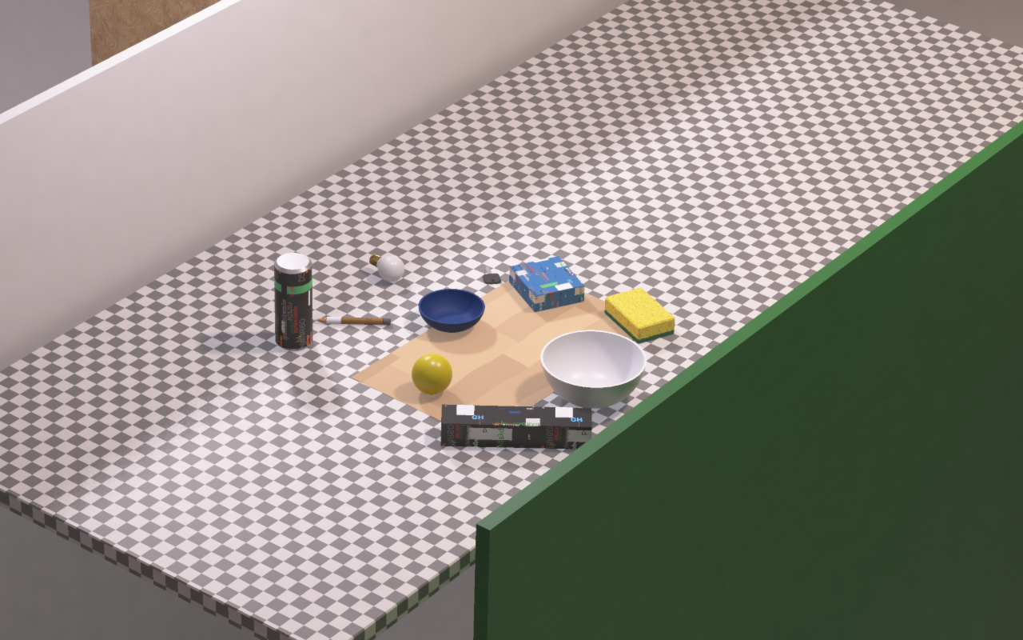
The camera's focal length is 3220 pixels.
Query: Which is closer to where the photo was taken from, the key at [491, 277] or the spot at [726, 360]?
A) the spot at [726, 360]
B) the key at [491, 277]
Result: A) the spot at [726, 360]
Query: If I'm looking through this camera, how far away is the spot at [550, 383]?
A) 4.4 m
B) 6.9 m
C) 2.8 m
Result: A) 4.4 m
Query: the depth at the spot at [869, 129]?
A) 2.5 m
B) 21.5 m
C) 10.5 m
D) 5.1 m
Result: D) 5.1 m
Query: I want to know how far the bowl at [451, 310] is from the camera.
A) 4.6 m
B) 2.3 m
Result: A) 4.6 m
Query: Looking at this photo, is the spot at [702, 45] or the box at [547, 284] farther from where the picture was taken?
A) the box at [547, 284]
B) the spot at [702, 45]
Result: B) the spot at [702, 45]
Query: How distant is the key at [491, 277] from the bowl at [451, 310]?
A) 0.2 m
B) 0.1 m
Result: B) 0.1 m
